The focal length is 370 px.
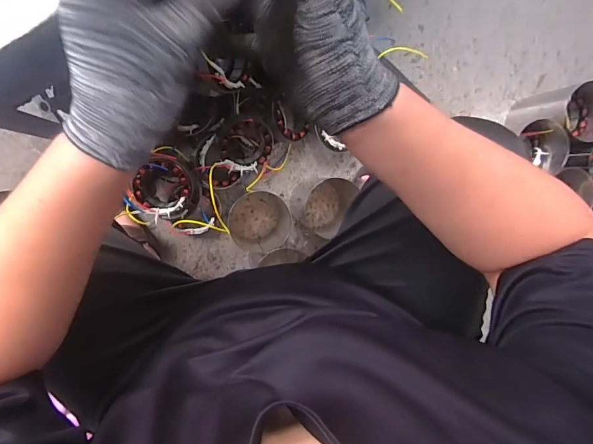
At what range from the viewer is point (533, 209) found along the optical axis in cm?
32.2

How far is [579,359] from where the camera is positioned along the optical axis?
0.835 feet

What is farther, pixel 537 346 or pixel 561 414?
pixel 537 346

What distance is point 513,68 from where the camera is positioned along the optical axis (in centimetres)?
94.3

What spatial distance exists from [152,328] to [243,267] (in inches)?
17.22

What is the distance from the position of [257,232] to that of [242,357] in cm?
54.0

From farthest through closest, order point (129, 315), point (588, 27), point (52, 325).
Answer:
1. point (588, 27)
2. point (129, 315)
3. point (52, 325)

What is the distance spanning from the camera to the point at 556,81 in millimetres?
984

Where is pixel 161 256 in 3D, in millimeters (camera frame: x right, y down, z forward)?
(-307, 79, 803)

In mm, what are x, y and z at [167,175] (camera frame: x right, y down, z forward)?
(-273, -98, 749)

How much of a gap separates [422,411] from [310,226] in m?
0.646

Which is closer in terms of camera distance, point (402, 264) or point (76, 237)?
point (76, 237)

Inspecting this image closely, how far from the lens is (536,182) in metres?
0.323

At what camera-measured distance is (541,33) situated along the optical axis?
93.4 cm

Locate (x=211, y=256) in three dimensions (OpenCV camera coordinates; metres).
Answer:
(-0.201, 0.081, 0.842)

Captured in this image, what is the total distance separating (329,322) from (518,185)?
0.192 meters

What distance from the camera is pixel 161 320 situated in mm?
434

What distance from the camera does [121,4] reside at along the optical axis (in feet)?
0.617

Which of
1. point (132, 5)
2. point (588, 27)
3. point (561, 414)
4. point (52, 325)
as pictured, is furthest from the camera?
point (588, 27)

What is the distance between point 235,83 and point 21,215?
485mm

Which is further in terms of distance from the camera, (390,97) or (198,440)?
(390,97)

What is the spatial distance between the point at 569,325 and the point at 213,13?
1.022 feet

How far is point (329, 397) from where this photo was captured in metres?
0.278
